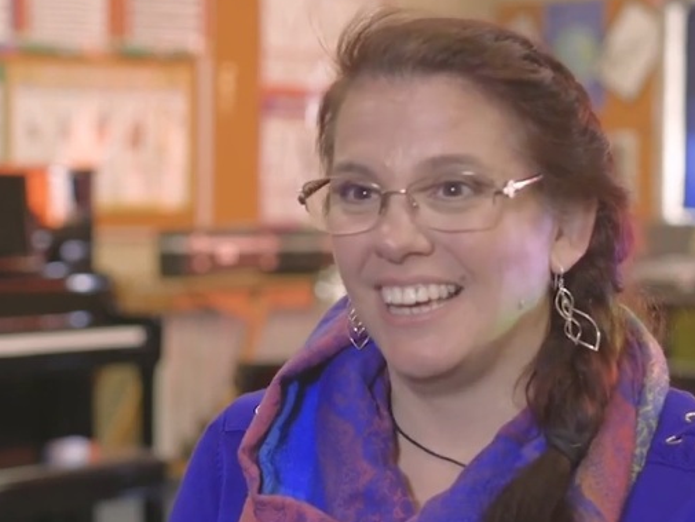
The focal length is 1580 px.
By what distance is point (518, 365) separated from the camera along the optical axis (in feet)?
4.50

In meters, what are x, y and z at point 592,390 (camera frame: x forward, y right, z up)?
(1.32, 0.20, -0.11)

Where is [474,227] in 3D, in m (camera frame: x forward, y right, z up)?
(1.29, 0.10, 0.03)

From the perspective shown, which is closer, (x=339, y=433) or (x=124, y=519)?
(x=339, y=433)

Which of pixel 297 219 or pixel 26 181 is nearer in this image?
pixel 26 181

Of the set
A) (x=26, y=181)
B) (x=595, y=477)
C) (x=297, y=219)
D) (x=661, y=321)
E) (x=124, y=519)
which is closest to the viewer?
(x=595, y=477)

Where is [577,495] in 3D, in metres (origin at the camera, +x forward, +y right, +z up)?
(1.27, 0.18, -0.19)

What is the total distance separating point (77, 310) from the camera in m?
4.20

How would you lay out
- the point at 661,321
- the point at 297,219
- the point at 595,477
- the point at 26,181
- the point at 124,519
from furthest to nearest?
the point at 297,219 → the point at 124,519 → the point at 26,181 → the point at 661,321 → the point at 595,477

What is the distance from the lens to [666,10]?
663 centimetres

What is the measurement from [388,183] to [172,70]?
188 inches

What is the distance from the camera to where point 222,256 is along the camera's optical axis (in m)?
5.94

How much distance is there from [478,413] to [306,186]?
0.82ft

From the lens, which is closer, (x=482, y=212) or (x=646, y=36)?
(x=482, y=212)

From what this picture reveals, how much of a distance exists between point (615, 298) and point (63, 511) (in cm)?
289

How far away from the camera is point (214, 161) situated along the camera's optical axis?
242 inches

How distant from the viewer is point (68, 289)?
4212 millimetres

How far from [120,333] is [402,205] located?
2.99m

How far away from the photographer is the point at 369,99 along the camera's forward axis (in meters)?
1.33

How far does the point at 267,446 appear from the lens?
1422 mm

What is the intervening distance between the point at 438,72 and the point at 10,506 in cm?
260

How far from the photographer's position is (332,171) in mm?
1372

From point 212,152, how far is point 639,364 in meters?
4.86
